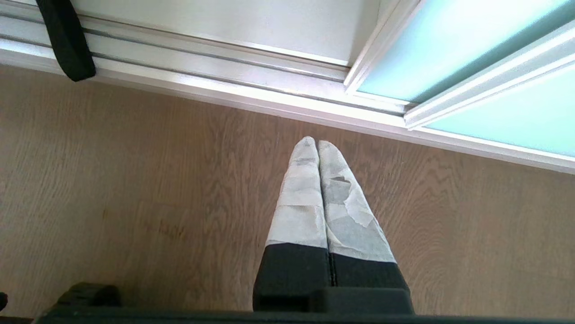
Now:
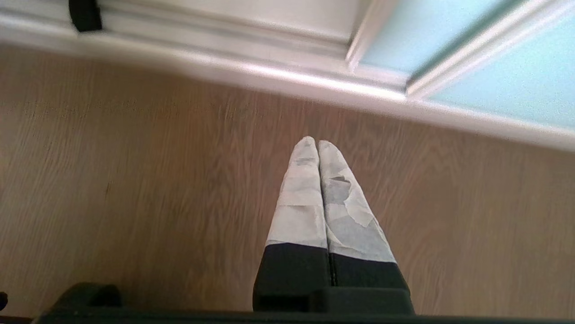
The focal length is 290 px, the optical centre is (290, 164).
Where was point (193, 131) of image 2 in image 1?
[191, 153]
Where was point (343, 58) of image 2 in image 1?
[341, 83]
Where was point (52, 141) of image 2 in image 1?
[48, 162]
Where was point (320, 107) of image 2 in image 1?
[319, 130]
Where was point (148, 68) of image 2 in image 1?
[146, 89]
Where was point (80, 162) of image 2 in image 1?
[77, 184]
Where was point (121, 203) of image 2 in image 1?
[118, 225]
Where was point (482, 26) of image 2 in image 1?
[480, 66]
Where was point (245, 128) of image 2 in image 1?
[242, 150]
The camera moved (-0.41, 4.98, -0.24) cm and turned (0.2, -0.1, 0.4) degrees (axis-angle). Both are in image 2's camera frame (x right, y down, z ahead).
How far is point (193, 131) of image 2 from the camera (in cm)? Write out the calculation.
Match in image 1: (191, 153)
Lens distortion: small
With the camera's turn undone = (191, 153) rotated by (-0.2, 0.1, -0.4) degrees = (192, 155)
Shift in y = 155 - 131 = 24 px
Pixels from centre = 155 - 164 = -9 px
Depth = (focal length * move down - pixels from centre * move ahead) / shift = (290 * 4.98 - (-9) * (-0.24)) / 24 = (1444.2 - 2.16) / 24 = 1442.04 / 24 = 60.1 cm
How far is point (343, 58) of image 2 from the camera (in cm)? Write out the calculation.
Match in image 1: (341, 83)
Lens distortion: small
With the camera's turn undone = (341, 83) rotated by (-0.2, 0.1, -0.4) degrees = (341, 84)
Shift in y = 84 - 58 = 26 px
Pixels from centre = 84 - 164 = -80 px
Depth = (focal length * move down - pixels from centre * move ahead) / shift = (290 * 4.98 - (-80) * (-0.24)) / 26 = (1444.2 - 19.2) / 26 = 1425 / 26 = 54.8 cm
